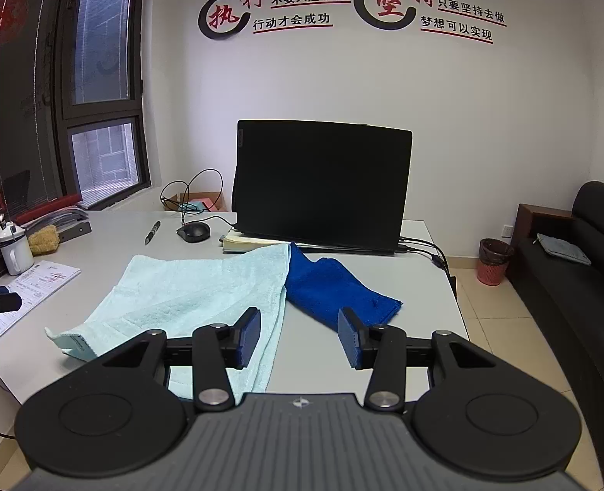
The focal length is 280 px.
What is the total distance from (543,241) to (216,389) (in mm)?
1964

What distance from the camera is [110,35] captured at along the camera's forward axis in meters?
1.123

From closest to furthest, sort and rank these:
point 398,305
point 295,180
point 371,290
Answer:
point 398,305 → point 371,290 → point 295,180

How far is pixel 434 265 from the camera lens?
0.480m

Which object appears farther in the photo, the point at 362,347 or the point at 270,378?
the point at 270,378

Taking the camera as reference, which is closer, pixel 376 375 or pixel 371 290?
pixel 376 375

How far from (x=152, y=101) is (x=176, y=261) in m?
1.639

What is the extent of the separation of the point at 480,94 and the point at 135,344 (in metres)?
2.009

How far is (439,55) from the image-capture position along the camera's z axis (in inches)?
52.90

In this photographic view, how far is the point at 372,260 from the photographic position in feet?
1.665

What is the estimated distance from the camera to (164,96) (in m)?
1.661

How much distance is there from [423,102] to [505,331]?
141.7 cm

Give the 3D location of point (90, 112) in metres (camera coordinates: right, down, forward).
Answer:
(-1.159, -0.734, 1.148)

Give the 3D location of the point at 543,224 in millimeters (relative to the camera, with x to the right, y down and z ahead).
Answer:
(1584, -136, 1401)

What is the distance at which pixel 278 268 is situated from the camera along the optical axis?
423 millimetres

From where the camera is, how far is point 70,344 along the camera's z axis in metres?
0.252

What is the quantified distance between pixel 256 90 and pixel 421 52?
1.066 meters

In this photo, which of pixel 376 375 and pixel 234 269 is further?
pixel 234 269

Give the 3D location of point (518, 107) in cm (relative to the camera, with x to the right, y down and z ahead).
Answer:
(142.3, -90.0, 134.1)

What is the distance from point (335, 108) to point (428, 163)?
0.669m

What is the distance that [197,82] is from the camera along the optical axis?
5.486 feet

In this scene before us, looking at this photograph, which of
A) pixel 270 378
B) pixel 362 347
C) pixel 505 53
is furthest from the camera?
pixel 505 53

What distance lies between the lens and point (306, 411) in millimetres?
52
